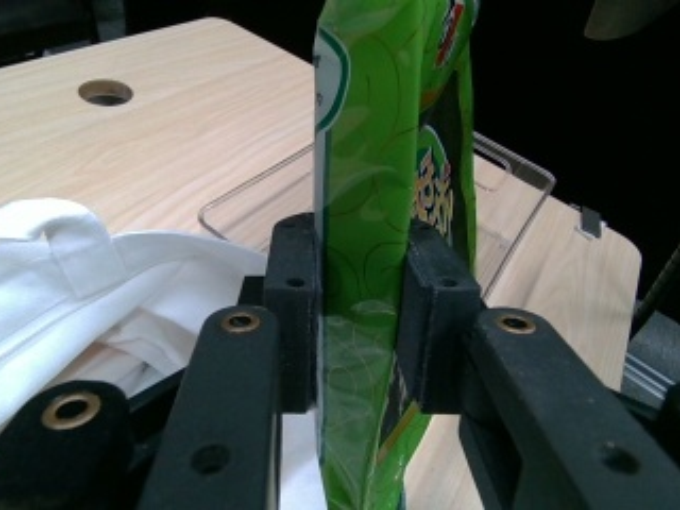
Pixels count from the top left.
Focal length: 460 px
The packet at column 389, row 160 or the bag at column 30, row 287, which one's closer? the packet
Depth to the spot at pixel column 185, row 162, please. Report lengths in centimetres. 40 cm
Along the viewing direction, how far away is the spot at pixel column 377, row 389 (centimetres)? 10 cm
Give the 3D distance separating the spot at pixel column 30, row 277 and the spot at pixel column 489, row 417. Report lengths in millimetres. 194 mm
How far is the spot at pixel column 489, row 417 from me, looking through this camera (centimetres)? 7 cm
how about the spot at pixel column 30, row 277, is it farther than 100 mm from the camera yes
